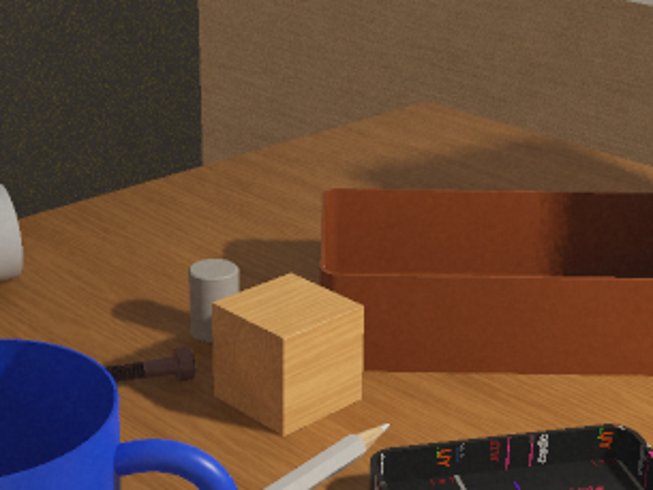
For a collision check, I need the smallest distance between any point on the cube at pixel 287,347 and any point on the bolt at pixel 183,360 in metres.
Approx. 0.013 m.
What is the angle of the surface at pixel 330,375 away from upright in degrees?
Approx. 0 deg.
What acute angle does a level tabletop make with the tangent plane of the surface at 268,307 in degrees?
Approx. 0 deg.
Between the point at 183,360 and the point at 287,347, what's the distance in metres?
Approx. 0.069 m.
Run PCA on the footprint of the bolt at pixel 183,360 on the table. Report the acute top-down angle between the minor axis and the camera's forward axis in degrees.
Approx. 19 deg.
